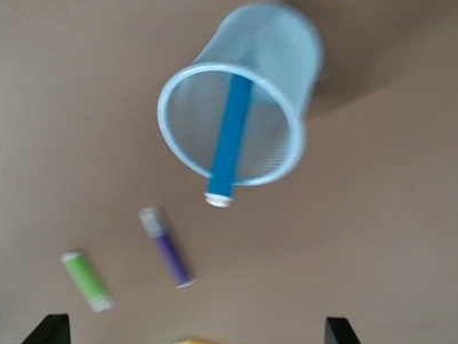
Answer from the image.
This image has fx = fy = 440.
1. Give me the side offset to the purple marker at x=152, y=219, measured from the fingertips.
7.7 cm left.
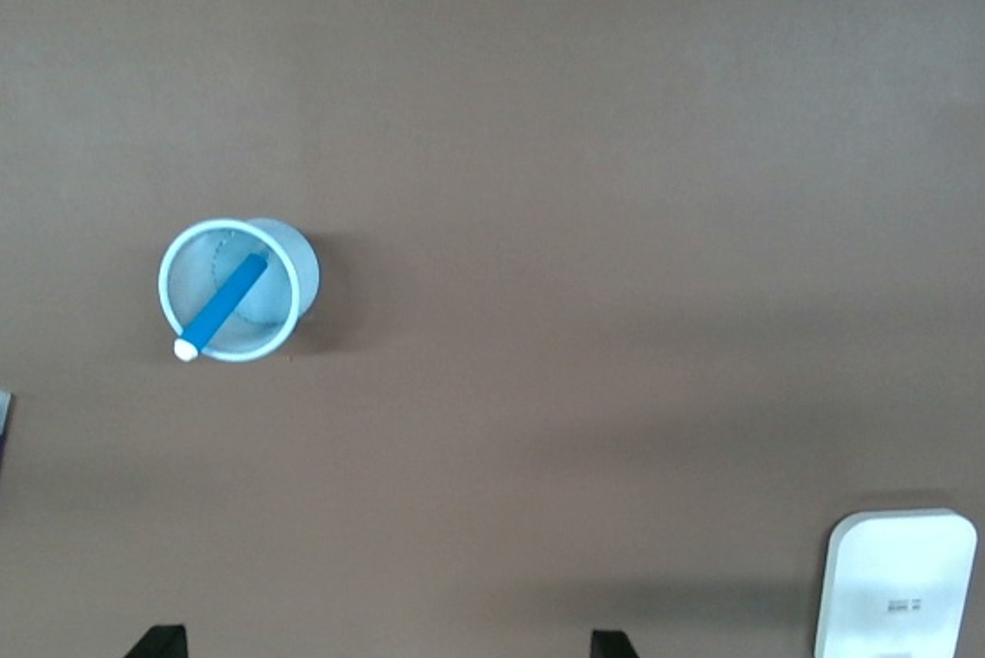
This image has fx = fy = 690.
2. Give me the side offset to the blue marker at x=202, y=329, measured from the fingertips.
13.8 cm left.
